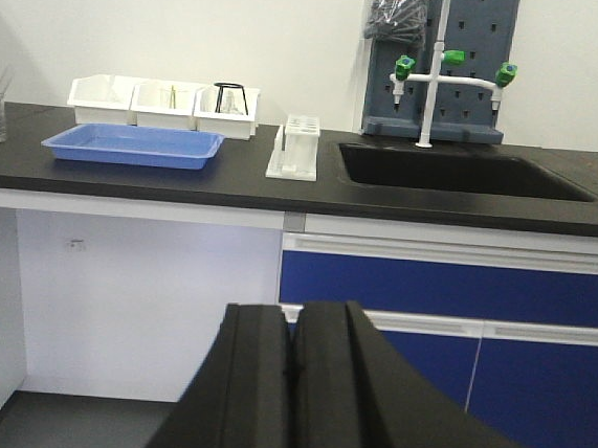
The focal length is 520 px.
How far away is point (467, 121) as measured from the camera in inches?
61.37

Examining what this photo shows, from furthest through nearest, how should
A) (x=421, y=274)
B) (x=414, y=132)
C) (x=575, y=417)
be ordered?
1. (x=414, y=132)
2. (x=575, y=417)
3. (x=421, y=274)

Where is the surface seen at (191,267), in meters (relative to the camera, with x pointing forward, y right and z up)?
(1.349, -0.280, -0.113)

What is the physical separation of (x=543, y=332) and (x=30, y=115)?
1.343m

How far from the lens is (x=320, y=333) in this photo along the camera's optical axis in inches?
4.09

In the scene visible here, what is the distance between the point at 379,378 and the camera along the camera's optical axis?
3.47 inches

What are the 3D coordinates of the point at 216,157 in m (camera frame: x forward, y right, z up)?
(1.126, -0.181, 0.145)

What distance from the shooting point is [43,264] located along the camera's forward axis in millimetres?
1343

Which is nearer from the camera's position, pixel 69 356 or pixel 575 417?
pixel 575 417

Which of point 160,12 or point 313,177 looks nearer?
point 313,177

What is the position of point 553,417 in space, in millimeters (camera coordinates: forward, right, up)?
(1060, 501, -380)

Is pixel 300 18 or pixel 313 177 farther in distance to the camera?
pixel 300 18

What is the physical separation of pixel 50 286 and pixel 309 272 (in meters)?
0.782

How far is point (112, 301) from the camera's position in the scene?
1379 millimetres

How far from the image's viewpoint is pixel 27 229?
131.4cm

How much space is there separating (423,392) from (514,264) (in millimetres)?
949

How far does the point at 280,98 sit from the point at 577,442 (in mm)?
1134

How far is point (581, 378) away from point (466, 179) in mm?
578

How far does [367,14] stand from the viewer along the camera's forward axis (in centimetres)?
148.5

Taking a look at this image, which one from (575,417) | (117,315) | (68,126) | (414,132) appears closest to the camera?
(575,417)

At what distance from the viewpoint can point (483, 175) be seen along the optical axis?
1418mm

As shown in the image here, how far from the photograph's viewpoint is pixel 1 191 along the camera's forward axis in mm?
892

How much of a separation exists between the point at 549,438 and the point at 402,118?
2.970ft
